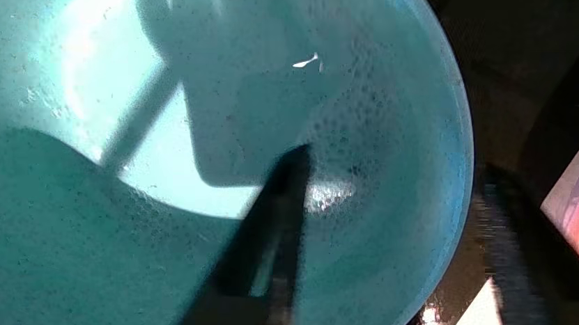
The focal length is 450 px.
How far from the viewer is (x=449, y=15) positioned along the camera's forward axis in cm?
12.2

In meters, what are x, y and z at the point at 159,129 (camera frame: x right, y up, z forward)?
(-0.038, 0.009, 0.144)

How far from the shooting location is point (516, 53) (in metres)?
0.123

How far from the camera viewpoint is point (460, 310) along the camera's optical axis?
16.2cm

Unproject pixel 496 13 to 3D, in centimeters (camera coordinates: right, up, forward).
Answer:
(5.7, 4.1, 12.0)

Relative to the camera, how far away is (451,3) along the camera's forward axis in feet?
0.398

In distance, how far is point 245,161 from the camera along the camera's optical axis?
14.7 centimetres

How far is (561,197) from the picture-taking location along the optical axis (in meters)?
0.136

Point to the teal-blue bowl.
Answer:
(114,139)

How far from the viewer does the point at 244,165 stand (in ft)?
0.484

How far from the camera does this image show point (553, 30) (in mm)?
120
